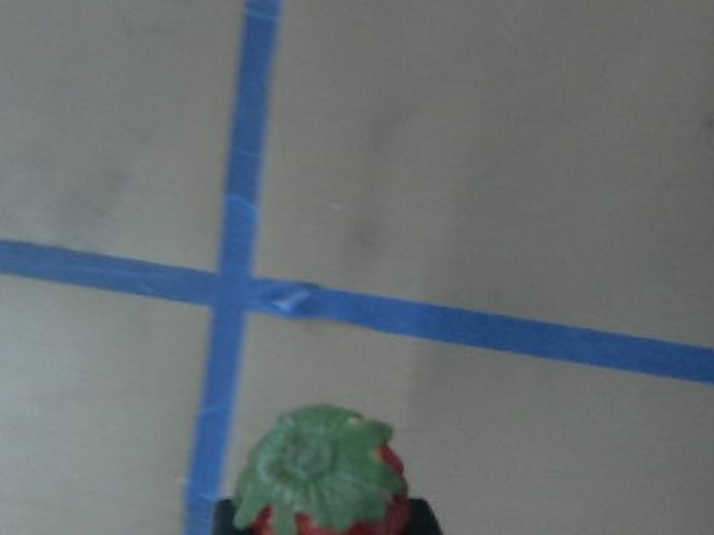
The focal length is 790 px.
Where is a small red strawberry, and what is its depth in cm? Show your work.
Pixel: (321, 488)
Opposite edges: (238, 482), (408, 518)
Span in the image = √((408 - 238)² + (518 - 482)²) = 174 px
True span ≈ 3.1 cm
Distance from the camera = focal length · true span / span in the image = 790 · 3.1 / 174 = 14.1 cm
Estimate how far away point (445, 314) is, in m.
0.222
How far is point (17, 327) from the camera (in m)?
0.229
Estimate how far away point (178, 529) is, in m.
0.232
